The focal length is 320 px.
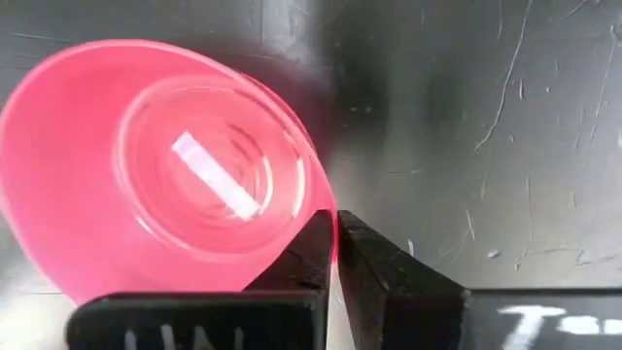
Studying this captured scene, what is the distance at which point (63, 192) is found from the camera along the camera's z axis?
12.0 centimetres

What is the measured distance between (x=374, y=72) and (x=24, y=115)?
0.123m

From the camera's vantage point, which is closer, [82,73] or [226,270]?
[82,73]

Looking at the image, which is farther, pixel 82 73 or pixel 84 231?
pixel 84 231

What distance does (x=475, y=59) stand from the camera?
12.4 cm

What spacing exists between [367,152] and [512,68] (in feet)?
0.213

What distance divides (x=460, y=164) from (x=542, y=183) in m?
0.038

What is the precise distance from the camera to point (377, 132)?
13.6cm

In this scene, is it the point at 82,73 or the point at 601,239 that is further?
the point at 601,239

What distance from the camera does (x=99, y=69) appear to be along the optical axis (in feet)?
0.351

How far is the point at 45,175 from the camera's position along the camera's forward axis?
0.114 meters

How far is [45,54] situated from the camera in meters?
0.135

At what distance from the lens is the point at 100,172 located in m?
0.129

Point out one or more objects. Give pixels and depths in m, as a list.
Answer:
- magenta bowl [166, 165]: 0.137 m

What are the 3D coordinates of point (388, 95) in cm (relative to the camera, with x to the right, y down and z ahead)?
(3.3, -3.3, 13.1)

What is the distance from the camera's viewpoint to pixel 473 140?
0.135 m

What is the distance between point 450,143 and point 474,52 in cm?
3.7

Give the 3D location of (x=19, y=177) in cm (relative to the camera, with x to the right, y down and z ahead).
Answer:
(-9.9, 0.1, 10.7)
